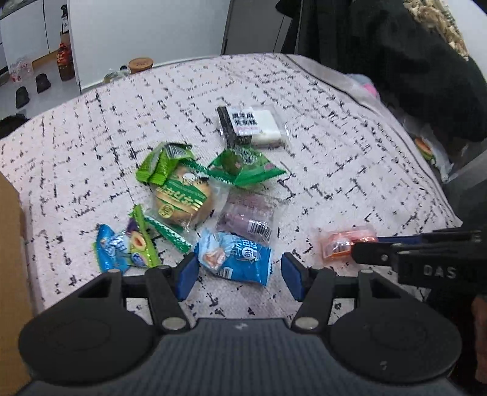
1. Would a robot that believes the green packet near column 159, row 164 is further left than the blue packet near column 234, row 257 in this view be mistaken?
no
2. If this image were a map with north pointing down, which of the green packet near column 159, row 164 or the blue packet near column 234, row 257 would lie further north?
the blue packet
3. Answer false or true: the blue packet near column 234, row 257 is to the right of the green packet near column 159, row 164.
true
